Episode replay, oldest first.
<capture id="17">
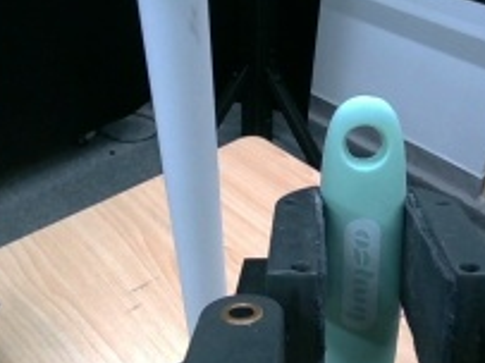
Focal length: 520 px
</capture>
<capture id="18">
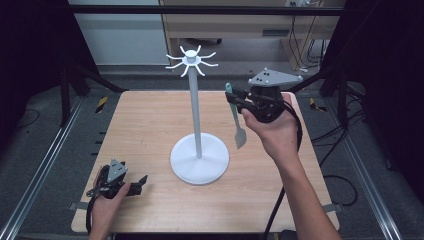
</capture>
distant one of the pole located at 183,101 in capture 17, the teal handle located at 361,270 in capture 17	pole
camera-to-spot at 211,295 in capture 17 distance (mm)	215
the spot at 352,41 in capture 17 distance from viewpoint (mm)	1737
